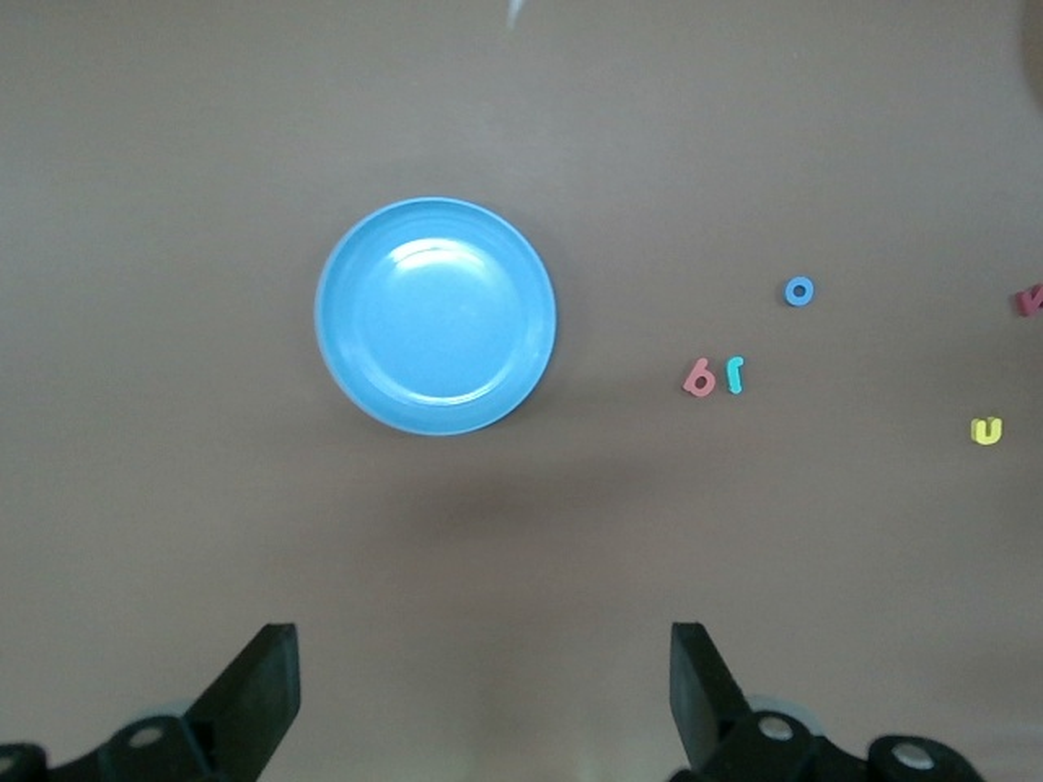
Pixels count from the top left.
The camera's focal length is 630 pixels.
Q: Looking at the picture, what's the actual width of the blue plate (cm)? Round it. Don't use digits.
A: Twenty centimetres
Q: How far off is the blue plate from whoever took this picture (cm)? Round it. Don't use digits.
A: Fifty-four centimetres
